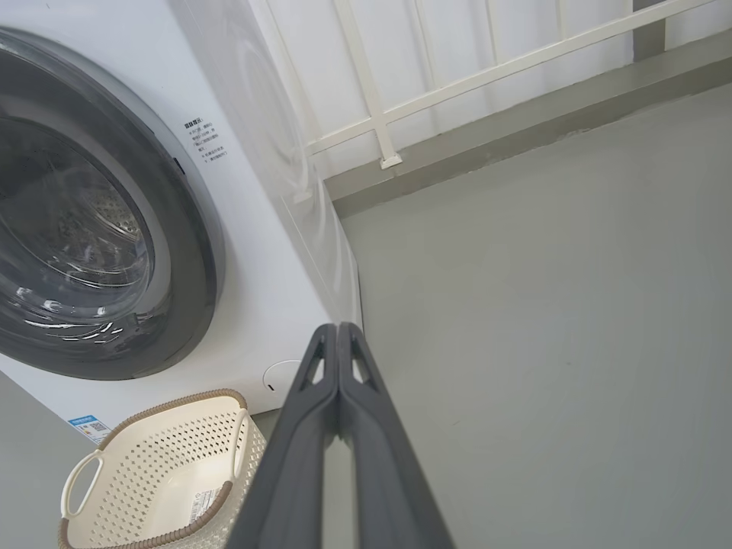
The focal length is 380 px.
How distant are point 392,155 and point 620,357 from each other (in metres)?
0.734

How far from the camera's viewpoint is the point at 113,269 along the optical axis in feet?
1.581

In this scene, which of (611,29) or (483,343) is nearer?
(483,343)

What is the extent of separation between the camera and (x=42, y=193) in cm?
41.6

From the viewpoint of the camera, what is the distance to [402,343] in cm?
66.0

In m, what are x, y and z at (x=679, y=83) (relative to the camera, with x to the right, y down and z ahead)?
(0.745, -0.455, 0.930)

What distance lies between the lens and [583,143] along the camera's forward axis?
980 millimetres

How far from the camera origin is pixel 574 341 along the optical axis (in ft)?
1.811

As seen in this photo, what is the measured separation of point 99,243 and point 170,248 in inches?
6.03

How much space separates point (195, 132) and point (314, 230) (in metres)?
0.231

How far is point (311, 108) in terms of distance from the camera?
38.72 inches

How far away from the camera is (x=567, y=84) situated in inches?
41.79

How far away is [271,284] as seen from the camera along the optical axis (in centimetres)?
47.2

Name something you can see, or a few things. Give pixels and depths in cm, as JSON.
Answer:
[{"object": "white railing", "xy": [372, 114], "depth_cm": 98.5}]

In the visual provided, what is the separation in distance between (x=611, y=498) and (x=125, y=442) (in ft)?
2.172

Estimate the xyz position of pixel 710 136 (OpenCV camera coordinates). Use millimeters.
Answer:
(708, -284, 811)

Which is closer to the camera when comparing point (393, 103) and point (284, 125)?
point (284, 125)

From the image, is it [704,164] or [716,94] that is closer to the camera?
[704,164]
